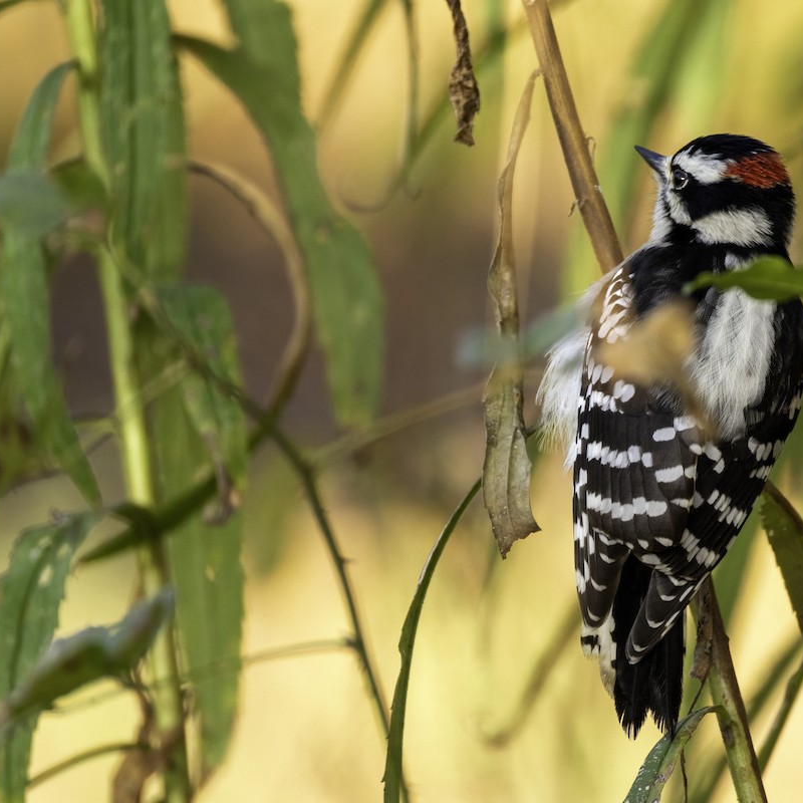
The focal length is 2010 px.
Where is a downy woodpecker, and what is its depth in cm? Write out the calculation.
Pixel: (660, 433)
Edge pixels: (626, 731), (733, 139)
Size in the image = sqrt((733 - 626)^2 + (731 - 139)^2) = 602 px
Actual size: about 14.4 cm
Depth = focal length * actual size / size in the image = 2010 * 14.4 / 602 = 48.1 cm
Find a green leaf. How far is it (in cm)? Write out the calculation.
Pixel: (200, 533)
Edge pixels: (182, 288), (218, 765)
Size in the image = sqrt((218 - 182)^2 + (765 - 288)^2) = 478 px
Actual size: about 12.4 cm
Depth = focal length * actual size / size in the image = 2010 * 12.4 / 478 = 52.1 cm
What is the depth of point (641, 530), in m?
0.457
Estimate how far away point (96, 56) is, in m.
0.481
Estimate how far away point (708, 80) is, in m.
0.580
